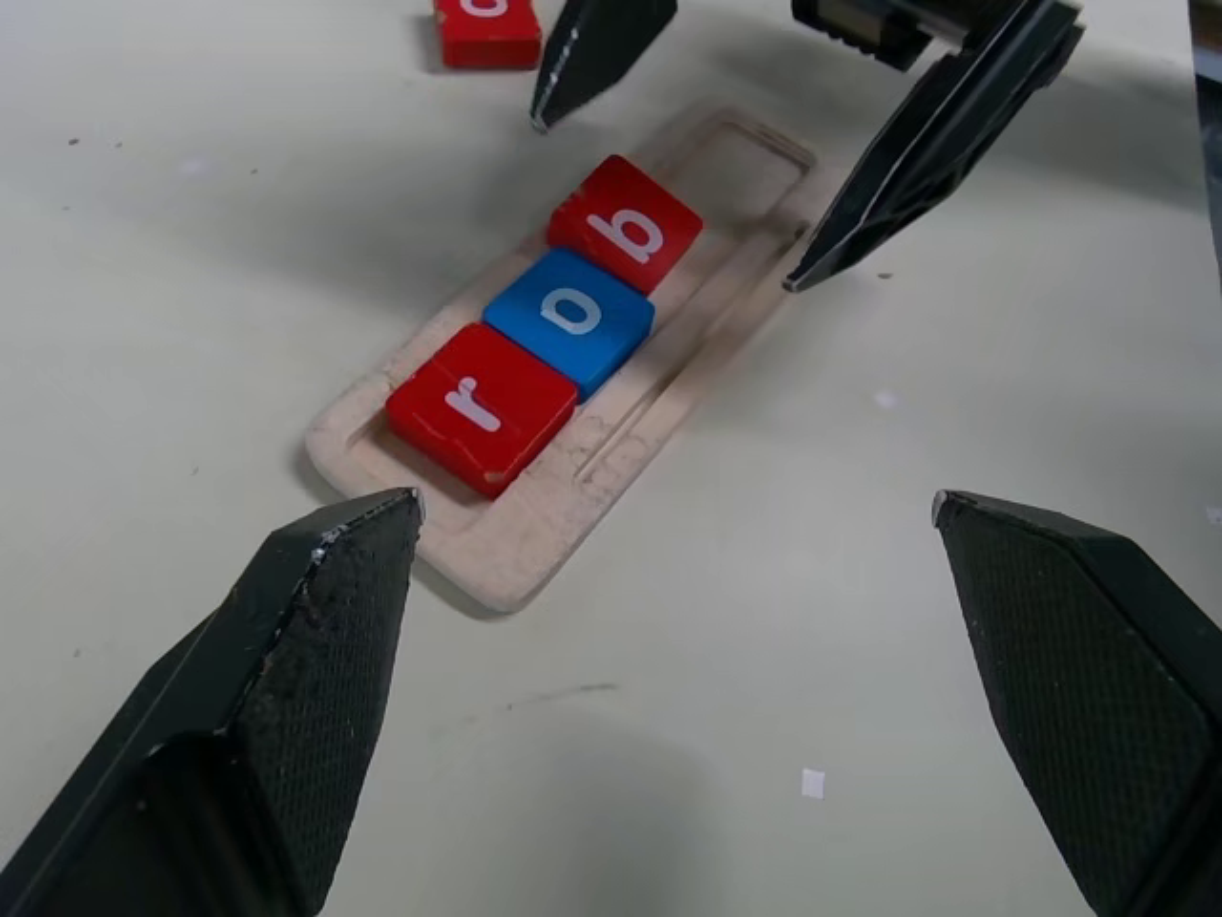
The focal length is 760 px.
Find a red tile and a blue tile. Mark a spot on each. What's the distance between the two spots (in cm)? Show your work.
Red tile: pixel (482, 409), depth ≈ 15.9 cm
Blue tile: pixel (566, 310), depth ≈ 17.5 cm
Offset in the image plane ≈ 2.9 cm
Depth offset = 17.5 - 15.9 = 1.6 cm
Total distance = √(offset in the image plane² + depth offset²) = √(2.9² + 1.6²) = 3.3 cm
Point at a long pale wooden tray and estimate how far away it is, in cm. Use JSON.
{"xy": [757, 190], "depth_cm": 21.2}
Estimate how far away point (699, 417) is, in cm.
17.7
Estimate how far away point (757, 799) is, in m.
0.136
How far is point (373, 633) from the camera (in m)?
0.085
